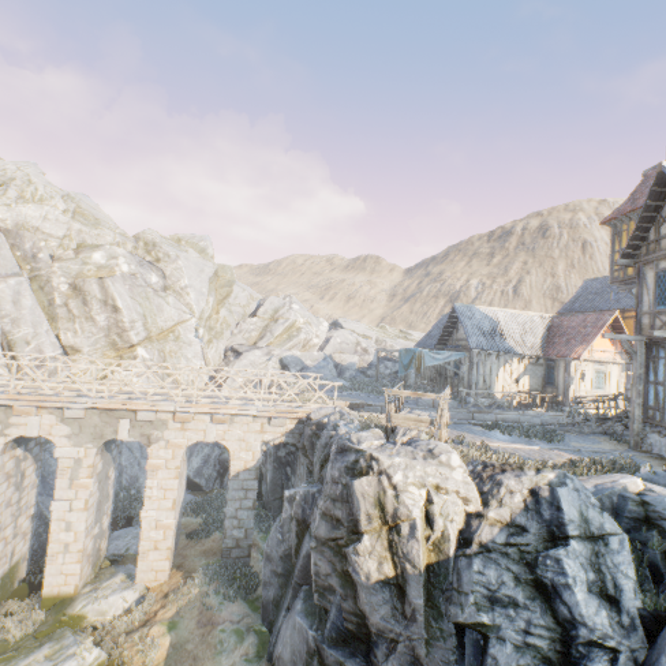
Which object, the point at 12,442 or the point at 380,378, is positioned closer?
the point at 12,442

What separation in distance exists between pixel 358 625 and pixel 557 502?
5387 millimetres

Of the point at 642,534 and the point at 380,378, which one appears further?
the point at 380,378

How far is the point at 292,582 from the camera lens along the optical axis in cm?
1290

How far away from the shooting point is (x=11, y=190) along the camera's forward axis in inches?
1163

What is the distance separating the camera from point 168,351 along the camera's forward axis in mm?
33714

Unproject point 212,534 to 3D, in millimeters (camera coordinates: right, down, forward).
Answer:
(-5329, 8943, 19877)

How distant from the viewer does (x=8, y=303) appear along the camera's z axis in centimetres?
2653

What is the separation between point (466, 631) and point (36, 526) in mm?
21014

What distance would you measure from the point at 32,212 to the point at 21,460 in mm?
20023

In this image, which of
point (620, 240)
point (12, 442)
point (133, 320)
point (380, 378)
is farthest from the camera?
point (380, 378)

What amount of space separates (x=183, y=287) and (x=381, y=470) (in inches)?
1207

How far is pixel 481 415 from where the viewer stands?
2239cm

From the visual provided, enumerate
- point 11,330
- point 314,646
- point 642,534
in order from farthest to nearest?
1. point 11,330
2. point 314,646
3. point 642,534

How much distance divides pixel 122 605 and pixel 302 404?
9.27 metres

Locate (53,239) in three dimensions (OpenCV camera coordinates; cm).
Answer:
(-1969, -663, 3154)

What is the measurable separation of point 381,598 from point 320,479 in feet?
15.5

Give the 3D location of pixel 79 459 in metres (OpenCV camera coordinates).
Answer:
(-9.17, 4.58, 16.37)

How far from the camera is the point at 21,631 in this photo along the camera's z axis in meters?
14.6

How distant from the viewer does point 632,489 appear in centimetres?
936

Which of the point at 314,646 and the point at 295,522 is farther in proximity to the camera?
the point at 295,522

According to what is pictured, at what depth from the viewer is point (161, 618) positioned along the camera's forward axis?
589 inches

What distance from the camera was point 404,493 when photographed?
9.71 m
